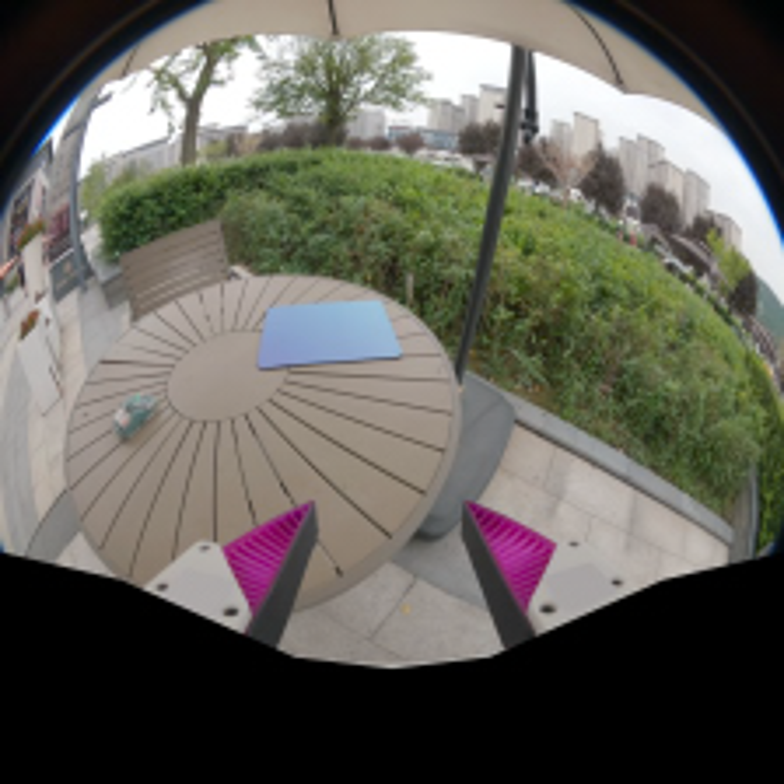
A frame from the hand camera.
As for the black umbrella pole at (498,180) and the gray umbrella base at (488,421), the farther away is the gray umbrella base.
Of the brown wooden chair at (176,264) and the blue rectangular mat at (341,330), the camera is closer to the blue rectangular mat.
